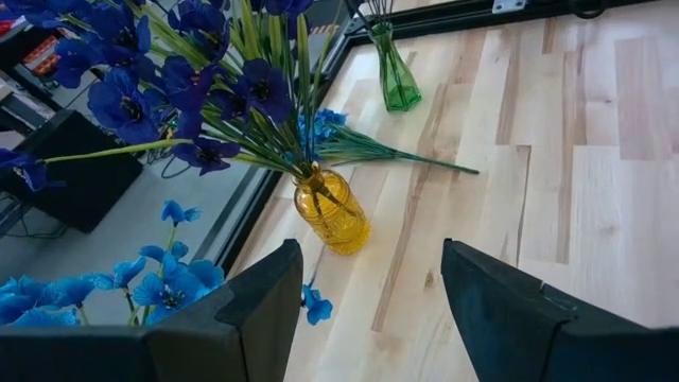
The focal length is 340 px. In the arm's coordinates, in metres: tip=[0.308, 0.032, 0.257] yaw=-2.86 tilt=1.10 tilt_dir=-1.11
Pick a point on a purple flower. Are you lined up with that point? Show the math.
Purple flower: at (204, 154)
Going straight down, the gripper lands: below the image
Gap right in the image ~ -0.092 m
Gap up in the image ~ 0.083 m
Image right, in the arm's axes = (cos(yaw), sin(yaw)) = (cos(-2.86), sin(-2.86)) = (-0.961, -0.278)
Image up, in the arm's axes = (-sin(yaw), cos(yaw)) = (0.278, -0.961)
Move = gap right * image right + gap up * image up = -0.092 * (-0.961, -0.278) + 0.083 * (0.278, -0.961) = (0.111, -0.054) m
Goal = tip + move = (0.308, 0.032) + (0.111, -0.054) = (0.419, -0.022) m
Distance to move = sqrt(0.111**2 + (-0.054)**2) = 0.123 m
Lined up (within 0.02 m)? 0.123 >= 0.02, so no
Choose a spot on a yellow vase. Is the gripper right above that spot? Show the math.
Yellow vase: at (326, 203)
Going straight down, the gripper lands: below the image
Gap right in the image ~ -0.092 m
Gap up in the image ~ 0.183 m
Image right, in the arm's axes = (cos(yaw), sin(yaw)) = (cos(-2.86), sin(-2.86)) = (-0.961, -0.278)
Image up, in the arm's axes = (-sin(yaw), cos(yaw)) = (0.278, -0.961)
Move = gap right * image right + gap up * image up = -0.092 * (-0.961, -0.278) + 0.183 * (0.278, -0.961) = (0.139, -0.150) m
Goal = tip + move = (0.308, 0.032) + (0.139, -0.150) = (0.447, -0.118) m
Distance to move = sqrt(0.139**2 + (-0.150)**2) = 0.205 m
Lined up (within 0.02 m)? 0.205 >= 0.02, so no
